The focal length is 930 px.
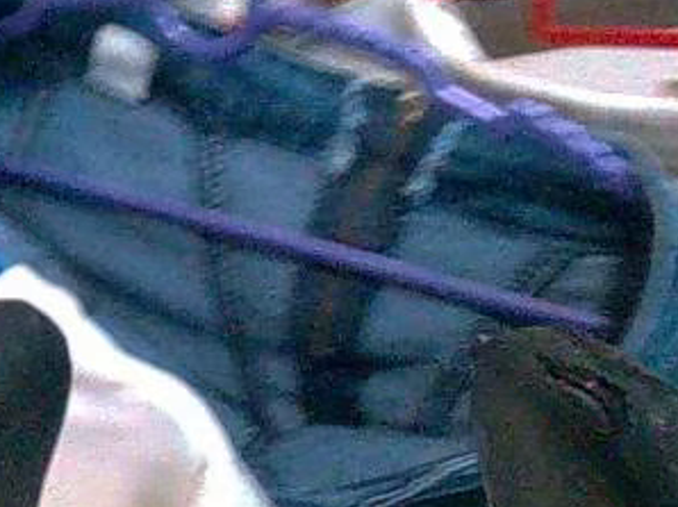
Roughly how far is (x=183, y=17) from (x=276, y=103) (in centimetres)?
4.0

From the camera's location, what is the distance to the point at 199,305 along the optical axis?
31.7 cm

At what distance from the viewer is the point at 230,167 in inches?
11.82

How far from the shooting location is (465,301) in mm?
279

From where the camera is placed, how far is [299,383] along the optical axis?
0.312 m

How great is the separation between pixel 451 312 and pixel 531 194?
0.137 feet

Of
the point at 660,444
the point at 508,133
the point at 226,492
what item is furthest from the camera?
the point at 508,133

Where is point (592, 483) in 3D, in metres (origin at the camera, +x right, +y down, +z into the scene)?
(0.021, 0.019, 0.081)

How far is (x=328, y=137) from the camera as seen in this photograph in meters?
0.294

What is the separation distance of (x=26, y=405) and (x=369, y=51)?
0.674 feet

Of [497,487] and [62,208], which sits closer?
[497,487]

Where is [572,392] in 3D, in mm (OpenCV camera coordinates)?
(20, 12, 85)

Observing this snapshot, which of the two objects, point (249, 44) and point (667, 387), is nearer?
point (667, 387)

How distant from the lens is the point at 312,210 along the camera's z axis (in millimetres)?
294

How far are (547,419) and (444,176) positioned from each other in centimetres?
19.6

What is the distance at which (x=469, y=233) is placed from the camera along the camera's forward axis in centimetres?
27.8

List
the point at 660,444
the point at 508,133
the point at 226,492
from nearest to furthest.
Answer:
1. the point at 660,444
2. the point at 226,492
3. the point at 508,133

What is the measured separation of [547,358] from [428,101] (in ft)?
0.644

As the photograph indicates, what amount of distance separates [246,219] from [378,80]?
0.059m

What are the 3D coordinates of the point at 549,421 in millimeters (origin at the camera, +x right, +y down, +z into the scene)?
(19, 16, 88)

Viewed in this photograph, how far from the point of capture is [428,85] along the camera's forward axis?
0.273 metres

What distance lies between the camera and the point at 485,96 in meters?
0.278
